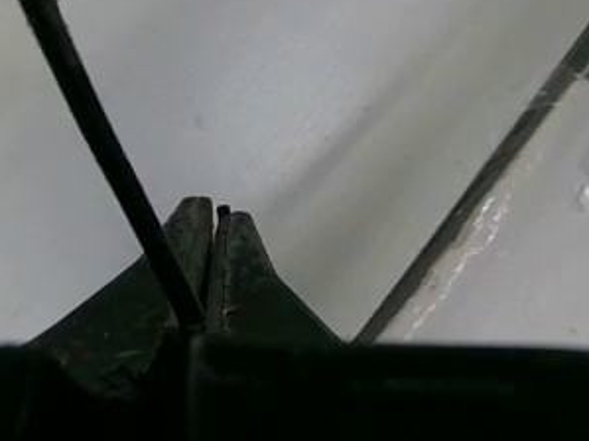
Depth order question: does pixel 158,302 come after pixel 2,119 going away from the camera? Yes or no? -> no
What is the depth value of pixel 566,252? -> 37.1 centimeters
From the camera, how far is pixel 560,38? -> 36.9 centimeters
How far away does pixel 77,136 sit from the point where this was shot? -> 26.8 centimeters
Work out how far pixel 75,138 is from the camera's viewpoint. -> 26.8 centimeters
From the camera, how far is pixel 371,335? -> 32.9 centimeters
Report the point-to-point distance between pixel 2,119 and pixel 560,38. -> 25.8 centimeters
